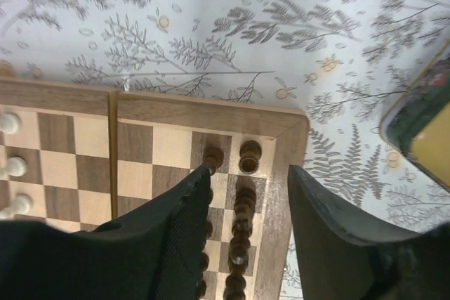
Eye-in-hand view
Prompt: fingertips to the board at 170,126, forward component along the tool axis only?
Response: Roughly 69mm ahead of the tips.

Prompt: Which direction and how far sideways to align the fingertips with the square wooden chessboard at 111,145?
Response: Just about 108mm to the left.

Prompt: lateral offset of the board at 170,126 from the gripper fingers?
Response: About 59mm to the left, I think.

Prompt: Quick check: fingertips to the square wooden chessboard at 111,145, along the approach axis, how far?
Response: Approximately 63mm.

